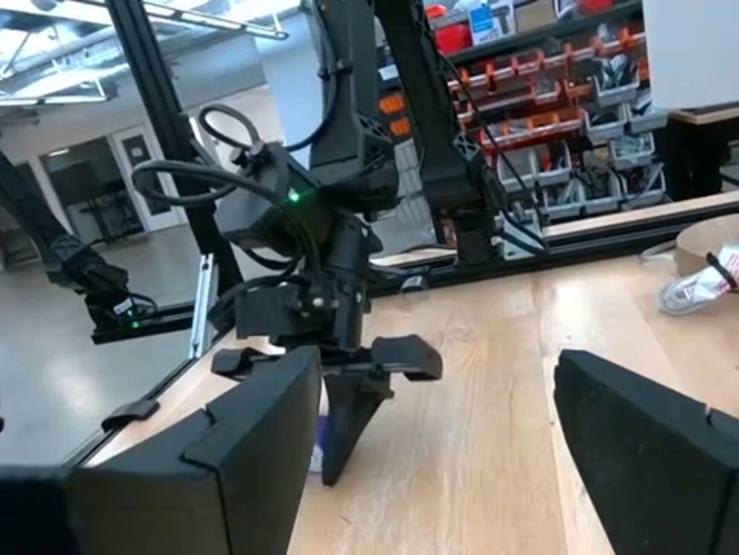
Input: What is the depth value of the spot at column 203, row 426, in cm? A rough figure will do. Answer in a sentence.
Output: That's 7 centimetres.
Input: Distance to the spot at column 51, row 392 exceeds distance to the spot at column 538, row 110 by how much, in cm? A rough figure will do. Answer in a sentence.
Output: My estimate is 97 centimetres.
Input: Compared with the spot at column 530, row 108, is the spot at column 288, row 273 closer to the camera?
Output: Yes.
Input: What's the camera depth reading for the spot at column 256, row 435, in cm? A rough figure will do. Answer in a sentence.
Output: It's about 7 centimetres away.
